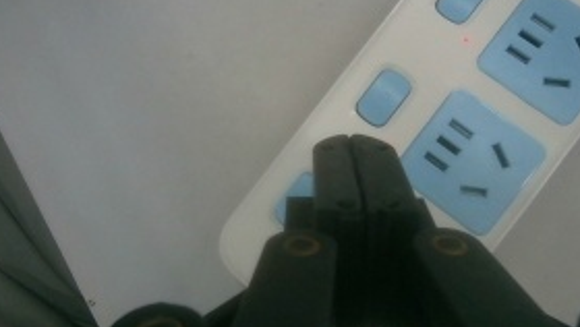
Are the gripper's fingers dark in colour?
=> Yes, the gripper's fingers are dark in colour.
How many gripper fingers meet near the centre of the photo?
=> Two gripper fingers meet near the centre of the photo.
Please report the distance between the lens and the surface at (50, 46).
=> 19.5 cm
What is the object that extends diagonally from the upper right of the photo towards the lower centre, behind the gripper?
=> It is a power strip.
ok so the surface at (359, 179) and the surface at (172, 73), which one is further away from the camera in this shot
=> the surface at (172, 73)
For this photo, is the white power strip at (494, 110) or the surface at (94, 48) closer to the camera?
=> the white power strip at (494, 110)
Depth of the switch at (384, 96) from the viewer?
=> 14.1 cm
